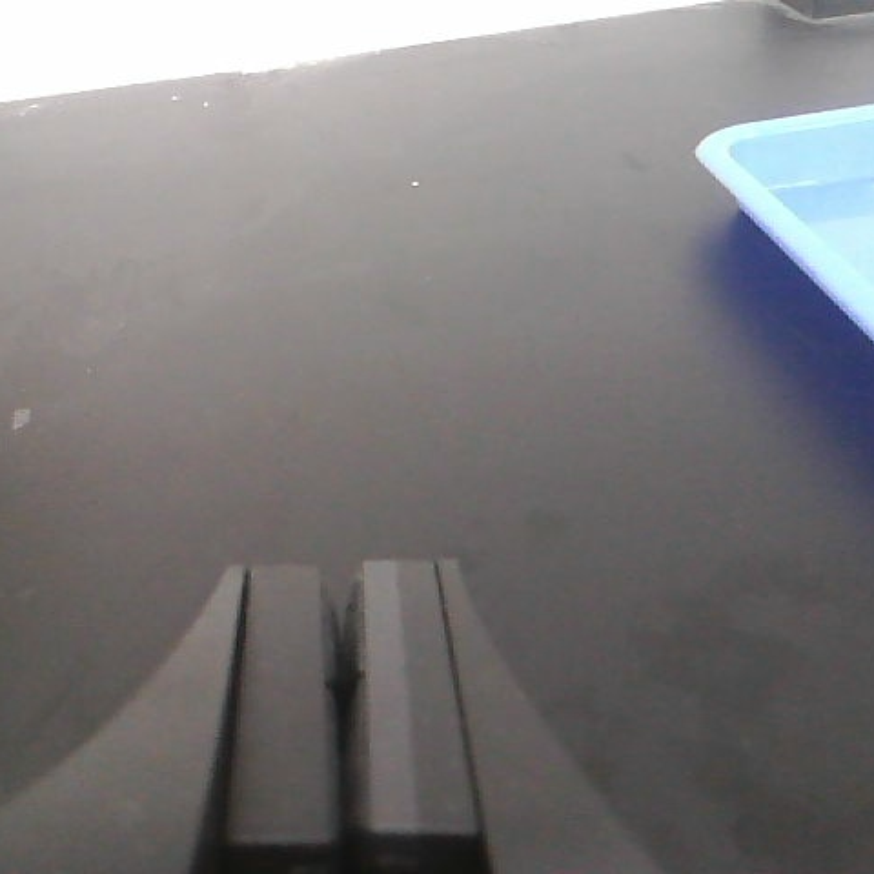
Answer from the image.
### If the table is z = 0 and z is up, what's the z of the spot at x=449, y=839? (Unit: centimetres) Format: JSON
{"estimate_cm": 14.8}

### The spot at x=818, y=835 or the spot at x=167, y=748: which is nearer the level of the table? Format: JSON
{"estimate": "spot at x=818, y=835"}

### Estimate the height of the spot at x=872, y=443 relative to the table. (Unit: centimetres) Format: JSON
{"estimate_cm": 0.0}

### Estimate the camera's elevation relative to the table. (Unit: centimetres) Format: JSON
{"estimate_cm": 21.8}

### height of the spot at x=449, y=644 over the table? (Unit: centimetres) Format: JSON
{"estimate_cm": 14.1}

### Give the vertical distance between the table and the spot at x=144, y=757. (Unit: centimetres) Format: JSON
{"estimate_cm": 15.5}

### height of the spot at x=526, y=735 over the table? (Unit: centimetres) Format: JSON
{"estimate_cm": 14.6}

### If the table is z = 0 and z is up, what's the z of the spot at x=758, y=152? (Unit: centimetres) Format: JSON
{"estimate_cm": 2.3}

